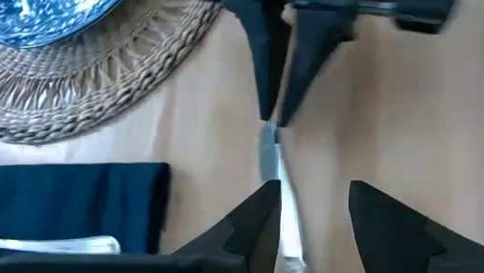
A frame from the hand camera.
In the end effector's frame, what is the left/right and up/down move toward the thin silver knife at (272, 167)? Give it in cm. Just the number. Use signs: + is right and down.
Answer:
(-2.0, 3.7)
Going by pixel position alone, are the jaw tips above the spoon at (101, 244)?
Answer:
yes
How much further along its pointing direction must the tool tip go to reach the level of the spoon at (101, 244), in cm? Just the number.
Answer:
8.3
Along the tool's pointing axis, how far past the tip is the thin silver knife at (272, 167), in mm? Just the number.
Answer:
106
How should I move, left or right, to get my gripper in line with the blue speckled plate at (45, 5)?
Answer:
left
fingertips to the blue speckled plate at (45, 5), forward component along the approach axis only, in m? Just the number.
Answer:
0.256
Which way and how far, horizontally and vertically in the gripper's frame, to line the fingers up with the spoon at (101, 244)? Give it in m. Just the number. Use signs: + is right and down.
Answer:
(-0.147, 0.090)
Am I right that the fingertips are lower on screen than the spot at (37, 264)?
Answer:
no
